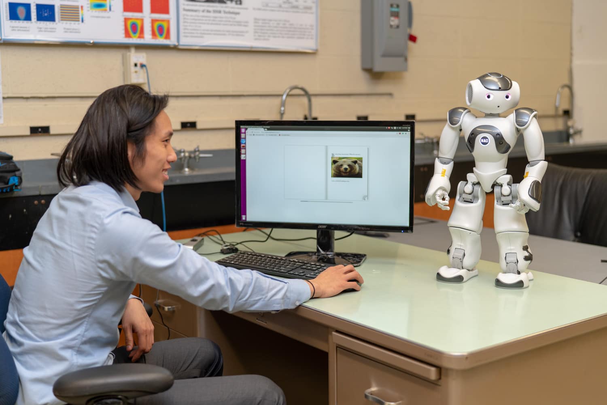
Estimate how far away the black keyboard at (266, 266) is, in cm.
175.7
